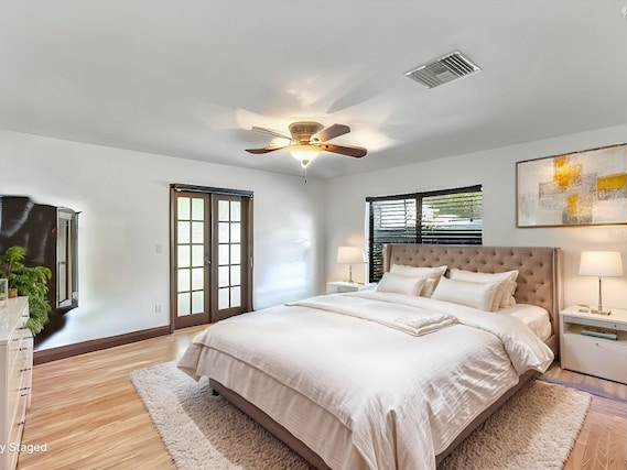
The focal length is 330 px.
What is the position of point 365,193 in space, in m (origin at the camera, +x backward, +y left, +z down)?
(-5.58, -0.85, -0.70)

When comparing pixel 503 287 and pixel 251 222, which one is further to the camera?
pixel 251 222

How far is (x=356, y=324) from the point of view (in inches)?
104

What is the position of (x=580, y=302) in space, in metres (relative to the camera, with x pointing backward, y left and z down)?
(-3.60, -2.79, 0.70)

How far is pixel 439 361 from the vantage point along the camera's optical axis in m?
1.97

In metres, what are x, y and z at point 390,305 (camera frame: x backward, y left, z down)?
(-3.30, -0.75, 0.69)

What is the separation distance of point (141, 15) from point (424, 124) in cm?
251

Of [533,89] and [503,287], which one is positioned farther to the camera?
[503,287]

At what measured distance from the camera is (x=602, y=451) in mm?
2142

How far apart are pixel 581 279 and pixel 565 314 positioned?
53cm

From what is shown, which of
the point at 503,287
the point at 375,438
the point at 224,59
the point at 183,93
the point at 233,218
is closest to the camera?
the point at 375,438

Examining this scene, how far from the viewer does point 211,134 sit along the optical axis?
3.45m

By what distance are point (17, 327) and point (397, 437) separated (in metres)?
2.11

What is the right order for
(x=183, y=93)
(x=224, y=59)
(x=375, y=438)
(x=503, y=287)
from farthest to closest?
(x=503, y=287) > (x=183, y=93) > (x=224, y=59) > (x=375, y=438)

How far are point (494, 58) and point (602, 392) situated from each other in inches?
114

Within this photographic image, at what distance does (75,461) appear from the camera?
1.95 m

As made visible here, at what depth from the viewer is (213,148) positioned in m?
3.98

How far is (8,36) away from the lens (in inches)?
68.5

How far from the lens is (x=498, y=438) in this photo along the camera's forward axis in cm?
222

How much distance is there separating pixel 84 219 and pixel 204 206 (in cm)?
155

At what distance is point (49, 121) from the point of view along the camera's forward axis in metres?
3.02

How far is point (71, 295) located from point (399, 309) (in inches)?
136

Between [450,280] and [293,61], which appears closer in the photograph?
[293,61]
